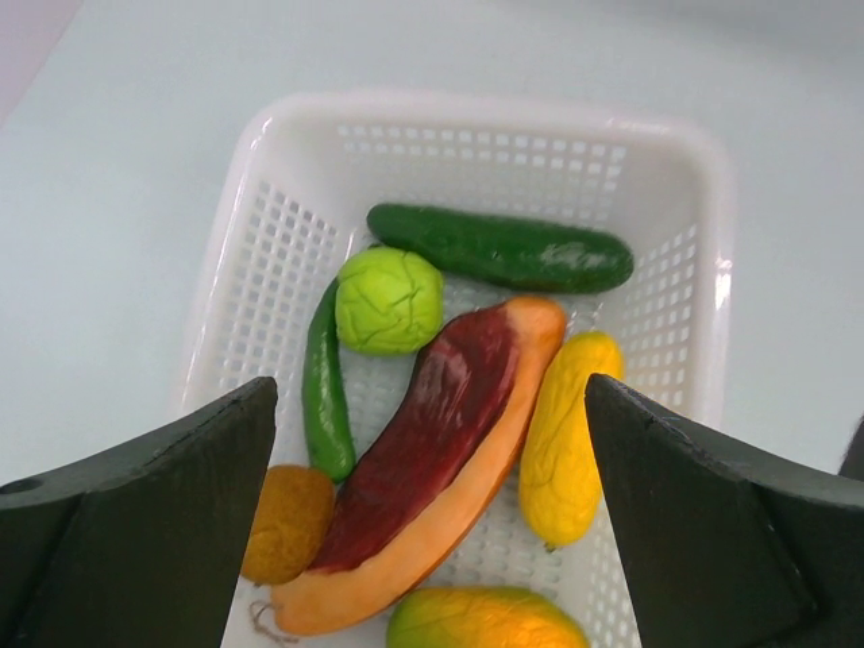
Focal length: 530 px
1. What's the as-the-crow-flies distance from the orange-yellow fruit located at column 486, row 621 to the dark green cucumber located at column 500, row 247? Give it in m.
approx. 0.203 m
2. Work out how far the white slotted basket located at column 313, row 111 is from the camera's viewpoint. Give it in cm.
approx. 29.5 cm
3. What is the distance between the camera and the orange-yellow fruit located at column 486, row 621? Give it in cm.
approx. 26.1 cm
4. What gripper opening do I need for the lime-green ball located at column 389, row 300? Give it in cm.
approx. 6.2 cm
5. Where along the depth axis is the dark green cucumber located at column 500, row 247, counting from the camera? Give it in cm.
approx. 31.5 cm
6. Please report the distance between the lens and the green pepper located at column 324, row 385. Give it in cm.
approx. 33.0 cm
